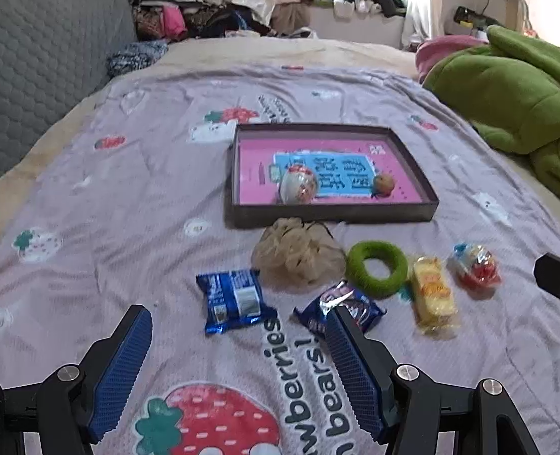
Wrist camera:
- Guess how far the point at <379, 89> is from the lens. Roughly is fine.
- Roughly 31 inches.
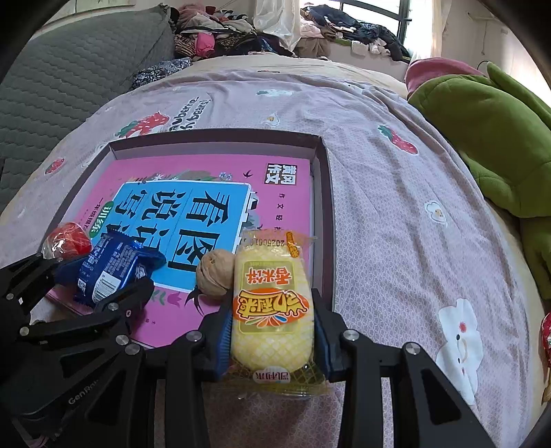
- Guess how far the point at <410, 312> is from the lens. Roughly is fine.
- Roughly 5 inches.
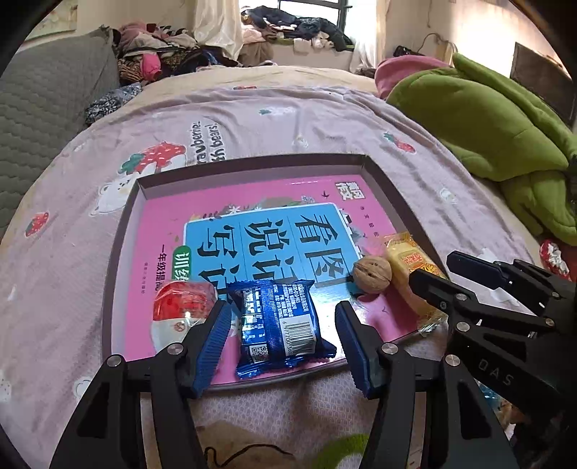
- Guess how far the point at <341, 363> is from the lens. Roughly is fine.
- Roughly 5 inches.
